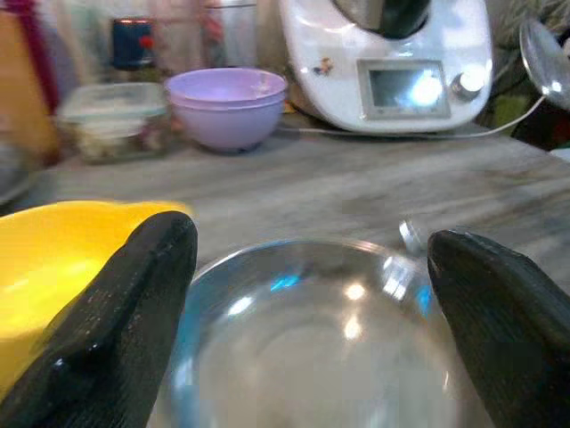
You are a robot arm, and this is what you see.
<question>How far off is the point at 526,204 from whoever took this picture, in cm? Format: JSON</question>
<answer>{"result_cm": 35.5}</answer>
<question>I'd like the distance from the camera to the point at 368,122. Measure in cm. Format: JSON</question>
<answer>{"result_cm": 46.5}</answer>
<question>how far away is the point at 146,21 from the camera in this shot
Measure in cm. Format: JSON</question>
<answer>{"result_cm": 52.4}</answer>
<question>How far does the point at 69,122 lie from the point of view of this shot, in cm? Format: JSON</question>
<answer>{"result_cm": 37.3}</answer>
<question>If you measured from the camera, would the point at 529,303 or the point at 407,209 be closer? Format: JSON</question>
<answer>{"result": "point at 529,303"}</answer>
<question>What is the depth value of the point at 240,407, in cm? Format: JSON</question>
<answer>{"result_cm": 17.2}</answer>
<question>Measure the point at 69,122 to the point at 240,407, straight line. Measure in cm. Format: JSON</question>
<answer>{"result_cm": 34.2}</answer>
